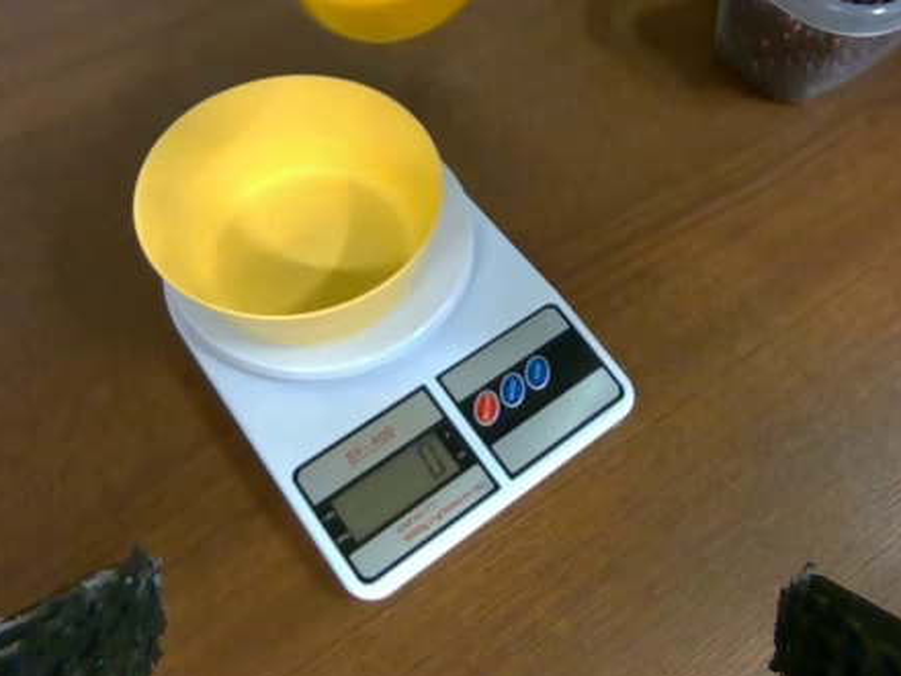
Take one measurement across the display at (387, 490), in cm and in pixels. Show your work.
Actual span: about 5.1 cm
Edges: (344, 521), (447, 449)
Apparent span = sqrt((447 - 344)^2 + (521 - 449)^2) = 126 px
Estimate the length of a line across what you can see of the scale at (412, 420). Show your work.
Actual span: about 15.1 cm
Edges: (258, 453), (531, 268)
Apparent span = sqrt((531 - 258)^2 + (453 - 268)^2) = 330 px
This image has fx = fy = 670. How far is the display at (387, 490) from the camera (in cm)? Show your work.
Depth = focal length * actual span / apparent span = 670 * 5.1 / 126 = 27.1 cm
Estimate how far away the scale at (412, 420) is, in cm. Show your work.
Depth = focal length * actual span / apparent span = 670 * 15.1 / 330 = 30.7 cm
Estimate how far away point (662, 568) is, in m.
0.287
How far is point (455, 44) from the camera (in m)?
0.425
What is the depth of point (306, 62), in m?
0.412
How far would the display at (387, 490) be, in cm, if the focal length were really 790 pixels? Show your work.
Depth = focal length * actual span / apparent span = 790 * 5.1 / 126 = 32.0 cm
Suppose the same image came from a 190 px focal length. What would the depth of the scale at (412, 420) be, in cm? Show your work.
Depth = focal length * actual span / apparent span = 190 * 15.1 / 330 = 8.7 cm
